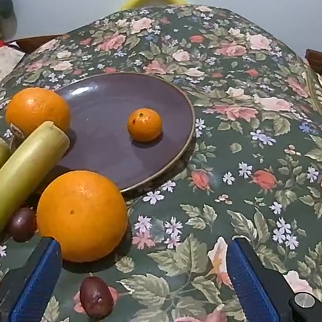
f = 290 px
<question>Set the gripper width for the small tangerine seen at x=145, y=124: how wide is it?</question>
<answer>3.3cm, roughly.</answer>
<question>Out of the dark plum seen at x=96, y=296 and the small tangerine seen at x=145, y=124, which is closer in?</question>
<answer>The closer one is the dark plum.</answer>
